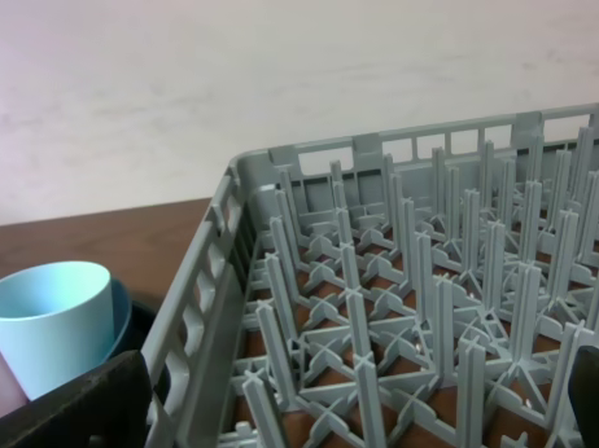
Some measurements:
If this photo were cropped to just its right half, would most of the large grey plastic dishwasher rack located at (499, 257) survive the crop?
yes
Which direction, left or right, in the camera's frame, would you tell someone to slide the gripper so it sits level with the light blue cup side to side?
left
